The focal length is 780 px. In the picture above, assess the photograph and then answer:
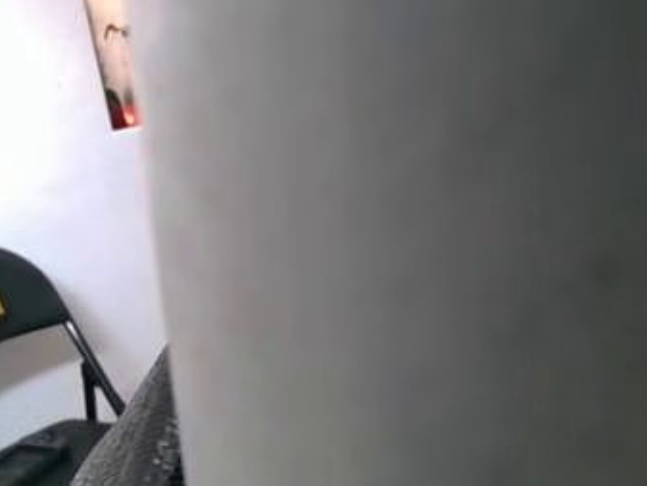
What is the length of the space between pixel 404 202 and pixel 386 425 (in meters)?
0.016

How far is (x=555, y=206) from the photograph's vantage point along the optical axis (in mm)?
46

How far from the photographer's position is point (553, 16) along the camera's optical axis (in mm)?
42

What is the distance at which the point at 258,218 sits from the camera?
2.09 inches

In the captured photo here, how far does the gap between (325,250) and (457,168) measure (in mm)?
10

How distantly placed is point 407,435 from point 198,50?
30mm

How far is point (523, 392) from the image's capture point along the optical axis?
0.051 m

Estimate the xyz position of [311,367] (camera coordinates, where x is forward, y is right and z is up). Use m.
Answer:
(0.055, -0.001, -0.009)

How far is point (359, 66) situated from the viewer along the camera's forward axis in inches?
1.82

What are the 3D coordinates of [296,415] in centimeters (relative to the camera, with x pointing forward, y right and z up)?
(5.7, -0.2, -1.2)

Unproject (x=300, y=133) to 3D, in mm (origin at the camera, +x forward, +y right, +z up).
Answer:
(49, -2, 7)

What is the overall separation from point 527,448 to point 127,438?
0.128ft

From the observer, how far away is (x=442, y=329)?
0.051 meters

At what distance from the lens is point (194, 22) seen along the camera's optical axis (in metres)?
0.051

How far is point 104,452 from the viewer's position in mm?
75

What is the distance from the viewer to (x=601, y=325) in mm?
49
